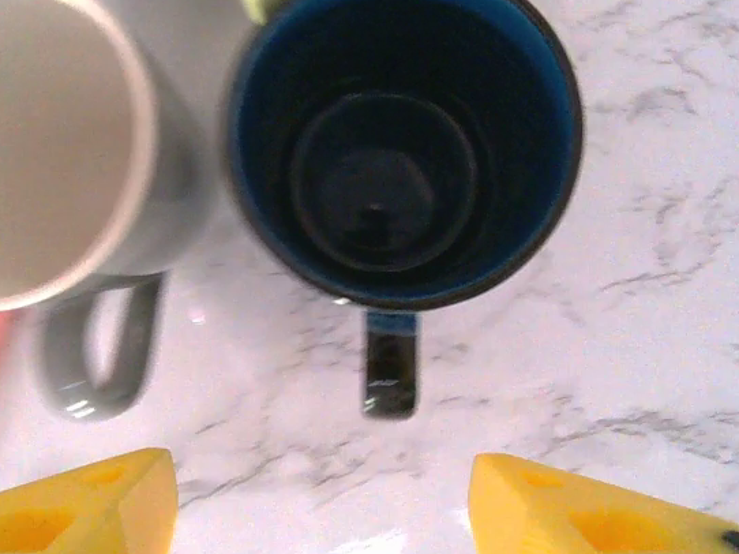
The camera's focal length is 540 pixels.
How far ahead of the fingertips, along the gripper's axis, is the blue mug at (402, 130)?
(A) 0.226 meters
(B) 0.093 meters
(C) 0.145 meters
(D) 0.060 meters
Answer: (C)
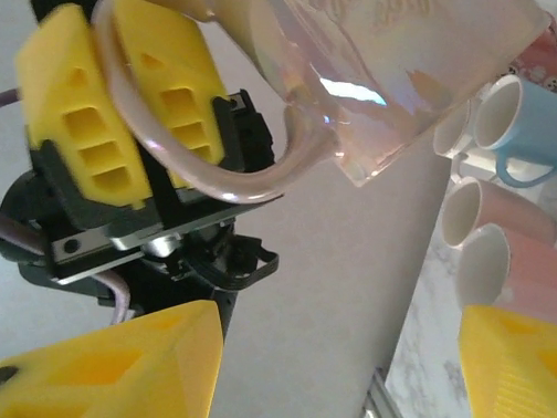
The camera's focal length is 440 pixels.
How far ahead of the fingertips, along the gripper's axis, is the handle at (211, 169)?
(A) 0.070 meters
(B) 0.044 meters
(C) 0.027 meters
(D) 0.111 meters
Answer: (B)
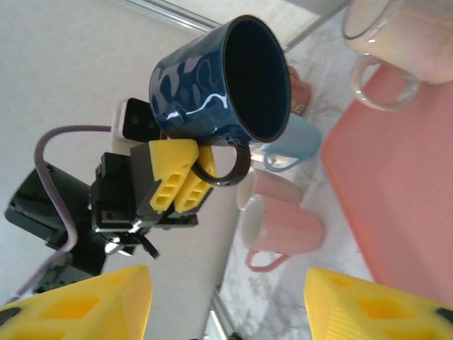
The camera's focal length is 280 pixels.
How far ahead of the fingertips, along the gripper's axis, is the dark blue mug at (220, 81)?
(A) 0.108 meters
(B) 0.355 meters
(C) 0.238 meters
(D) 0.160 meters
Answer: (A)
